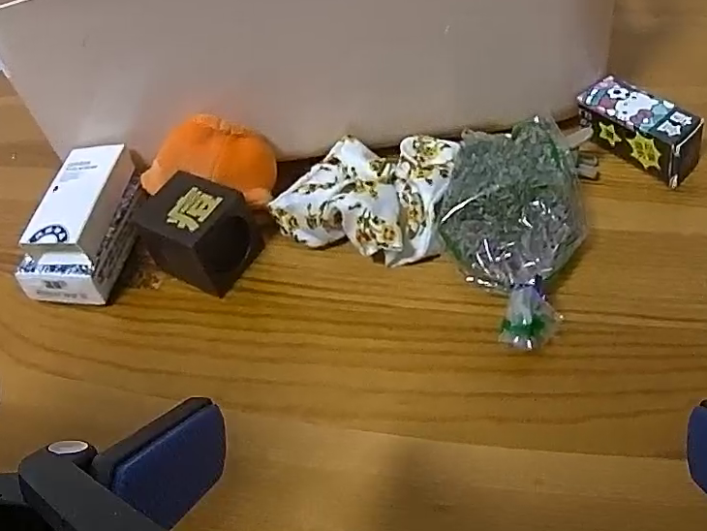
Input: width of the cartoon-printed box at (645, 129) (cm)? Format: JSON
Output: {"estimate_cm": 3.0}
Input: What is the true length of the cartoon-printed box at (645, 129), not its size in pixels (cm)? Format: JSON
Output: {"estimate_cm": 5.7}
Input: How much distance lies between the orange plush at (230, 155) and the floral cloth at (365, 199), point to point (cm)? Format: JSON
Output: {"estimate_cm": 6.6}
Input: Give the depth of the floral cloth at (365, 199) relative to the camera. I need it in cm. Format: JSON
Output: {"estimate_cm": 26.9}
